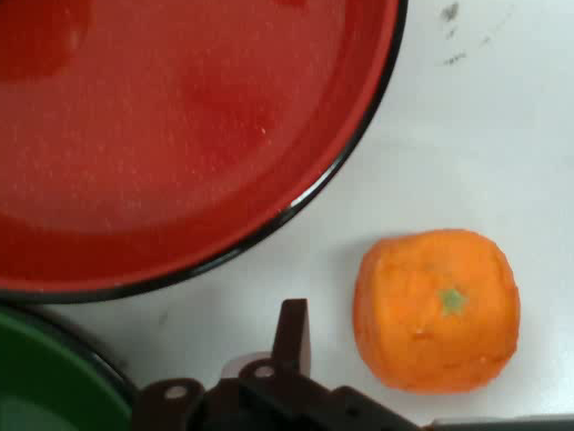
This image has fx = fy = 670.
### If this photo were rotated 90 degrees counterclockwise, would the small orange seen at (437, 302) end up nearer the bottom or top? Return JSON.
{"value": "top"}

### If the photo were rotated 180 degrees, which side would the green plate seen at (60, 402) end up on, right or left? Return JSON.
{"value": "right"}

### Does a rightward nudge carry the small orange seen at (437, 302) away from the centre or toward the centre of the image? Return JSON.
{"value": "away from the centre"}

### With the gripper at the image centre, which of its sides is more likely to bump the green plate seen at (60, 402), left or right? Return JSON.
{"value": "left"}

